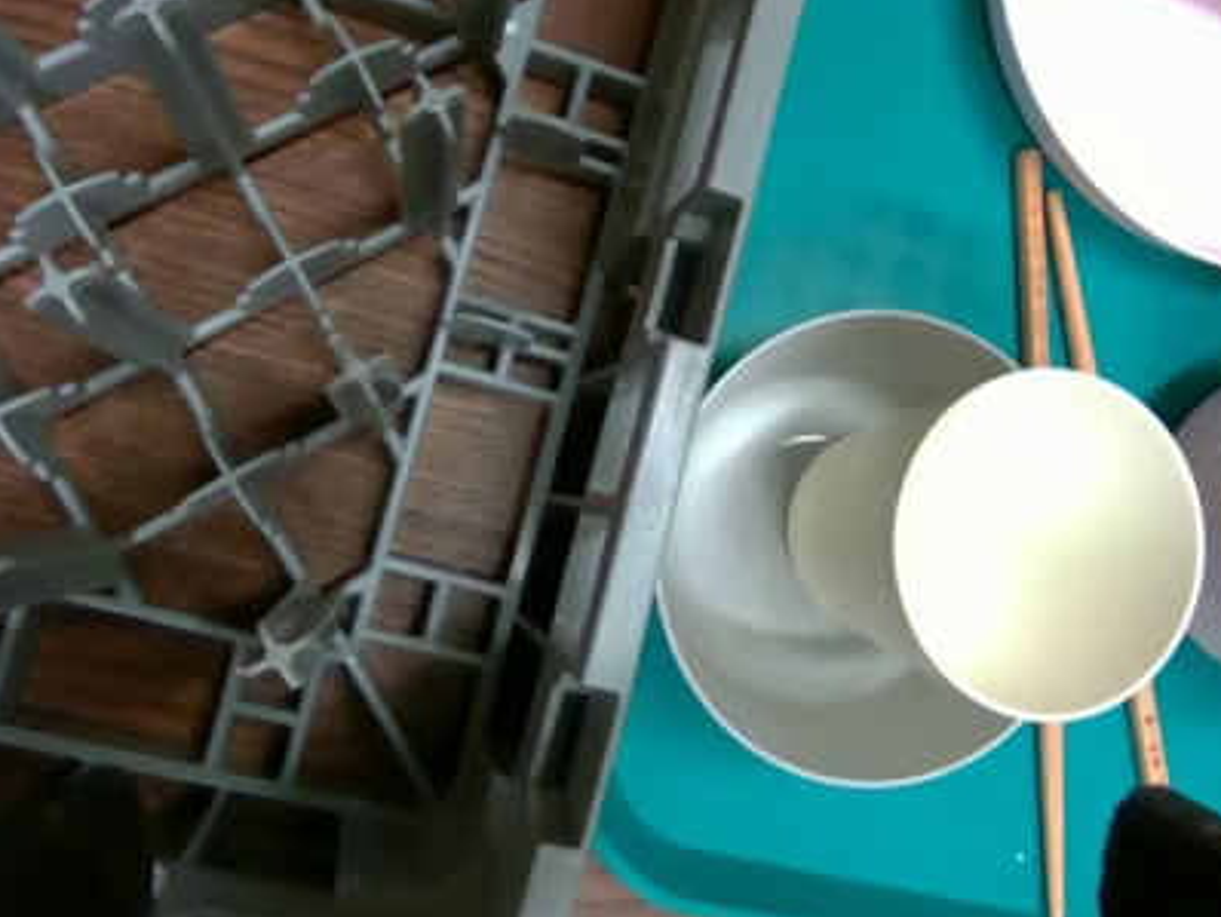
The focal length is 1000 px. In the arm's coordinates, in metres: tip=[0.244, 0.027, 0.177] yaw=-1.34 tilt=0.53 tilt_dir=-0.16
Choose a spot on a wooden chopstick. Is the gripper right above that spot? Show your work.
Wooden chopstick: at (1151, 749)
Going straight down, the gripper lands at: (483, 618)
Offset right in the image ≈ 0.211 m
Offset up in the image ≈ -0.046 m
Image right, in the arm's axes = (cos(yaw), sin(yaw)) = (cos(-1.34), sin(-1.34)) = (0.229, -0.973)
Image up, in the arm's axes = (-sin(yaw), cos(yaw)) = (0.973, 0.229)
Move = offset right × image right + offset up × image up = 0.211 × (0.229, -0.973) + (-0.046) × (0.973, 0.229) = (0.004, -0.216) m
Target = tip + move = (0.244, 0.027) + (0.004, -0.216) = (0.248, -0.189) m
Distance to move = √(0.004² + (-0.216)²) = 0.216 m
Lined up (within 0.02 m)? 0.216 ≥ 0.02, so no
